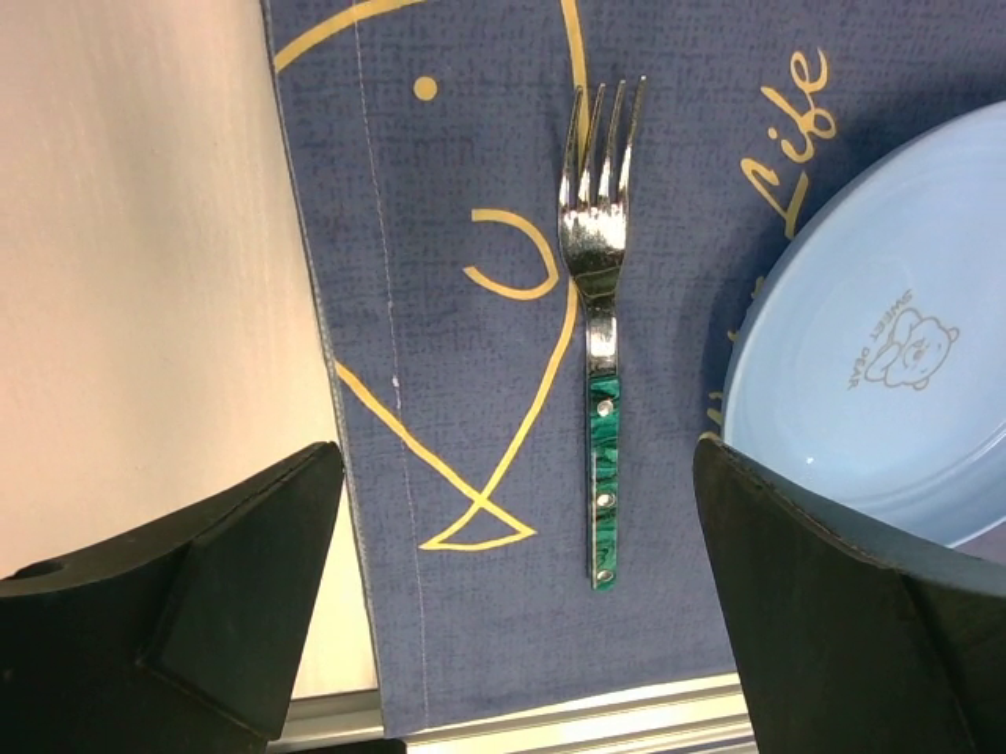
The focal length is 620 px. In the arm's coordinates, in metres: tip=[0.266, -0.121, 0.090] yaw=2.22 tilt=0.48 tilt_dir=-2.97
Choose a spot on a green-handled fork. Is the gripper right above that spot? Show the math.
Green-handled fork: at (591, 204)
Where the gripper would land: (468, 344)
Error right in the picture ~ 0.041 m
Error up in the picture ~ 0.046 m
Picture right, in the arm's axes = (cos(yaw), sin(yaw)) = (cos(2.22), sin(2.22)) = (-0.605, 0.797)
Picture up, in the arm's axes = (-sin(yaw), cos(yaw)) = (-0.797, -0.605)
Move = error right * picture right + error up * picture up = 0.041 * (-0.605, 0.797) + 0.046 * (-0.797, -0.605) = (-0.061, 0.005) m
Target = tip + move = (0.266, -0.121) + (-0.061, 0.005) = (0.205, -0.116) m
Distance to move = sqrt((-0.061)**2 + 0.005**2) = 0.061 m
Lined up (within 0.02 m)? 0.061 >= 0.02, so no
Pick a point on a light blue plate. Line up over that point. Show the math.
Light blue plate: at (868, 373)
Where the gripper would land: (468, 344)
Error right in the picture ~ 0.167 m
Error up in the picture ~ -0.029 m
Picture right, in the arm's axes = (cos(yaw), sin(yaw)) = (cos(2.22), sin(2.22)) = (-0.605, 0.797)
Picture up, in the arm's axes = (-sin(yaw), cos(yaw)) = (-0.797, -0.605)
Move = error right * picture right + error up * picture up = 0.167 * (-0.605, 0.797) + (-0.029) * (-0.797, -0.605) = (-0.078, 0.151) m
Target = tip + move = (0.266, -0.121) + (-0.078, 0.151) = (0.188, 0.030) m
Distance to move = sqrt((-0.078)**2 + 0.151**2) = 0.170 m
Already lined up (within 0.02 m)? 0.170 >= 0.02, so no
